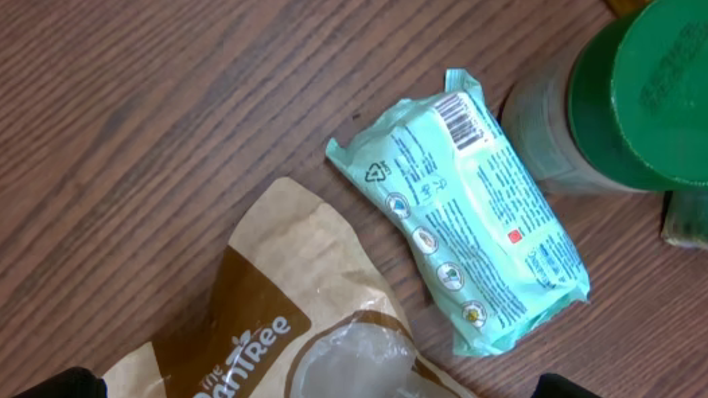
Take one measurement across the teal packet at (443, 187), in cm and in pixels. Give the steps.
Physical size ≈ 12.4 cm
Opposite edges: (393, 105), (531, 331)
Size in pixels = √((531 − 393)² + (331 − 105)²) = 265 px
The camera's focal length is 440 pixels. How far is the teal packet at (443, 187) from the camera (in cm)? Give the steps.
Distance from the camera = focal length × physical size ÷ size in pixels = 440 × 12.4 ÷ 265 = 20.6 cm
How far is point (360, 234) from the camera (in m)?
0.225
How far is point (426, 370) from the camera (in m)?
0.216
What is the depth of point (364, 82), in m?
0.220
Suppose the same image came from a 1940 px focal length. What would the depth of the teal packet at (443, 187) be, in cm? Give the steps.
Distance from the camera = focal length × physical size ÷ size in pixels = 1940 × 12.4 ÷ 265 = 90.8 cm
